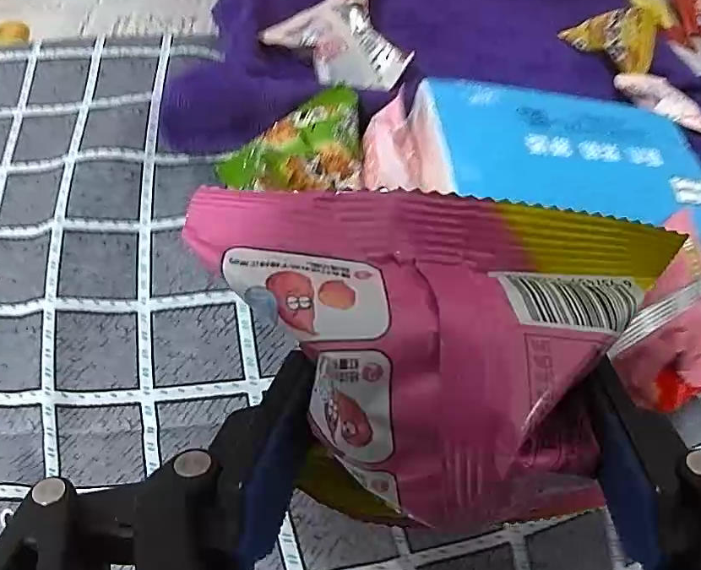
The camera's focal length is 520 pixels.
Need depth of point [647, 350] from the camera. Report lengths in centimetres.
17.4 cm
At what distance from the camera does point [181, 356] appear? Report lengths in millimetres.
198 mm
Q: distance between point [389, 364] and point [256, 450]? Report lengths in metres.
0.028 m
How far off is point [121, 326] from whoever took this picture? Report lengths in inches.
7.9 in
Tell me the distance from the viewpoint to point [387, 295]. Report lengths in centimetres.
9.2 cm
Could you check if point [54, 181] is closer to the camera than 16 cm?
no
